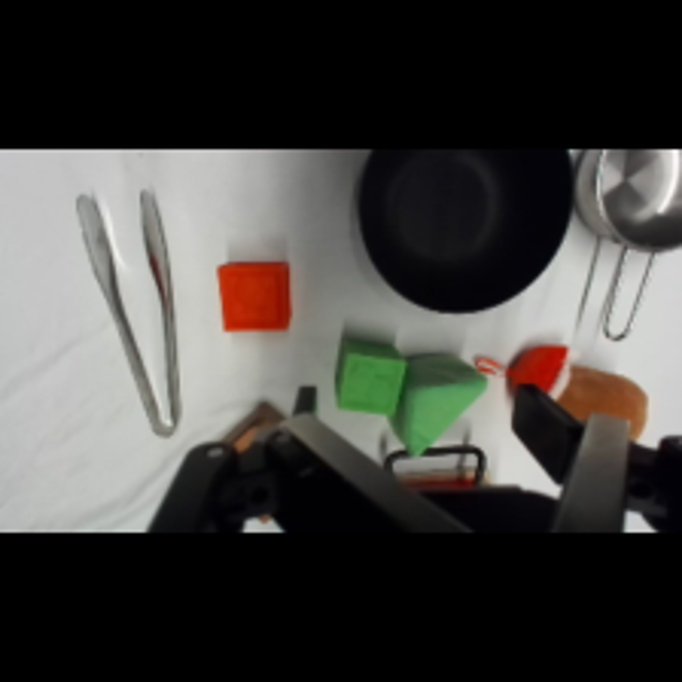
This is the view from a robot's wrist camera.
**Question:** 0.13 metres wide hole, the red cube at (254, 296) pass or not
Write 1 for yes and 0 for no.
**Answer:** 1

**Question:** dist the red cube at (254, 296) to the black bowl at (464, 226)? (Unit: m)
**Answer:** About 0.213 metres.

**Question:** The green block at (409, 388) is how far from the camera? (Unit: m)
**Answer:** About 0.338 metres.

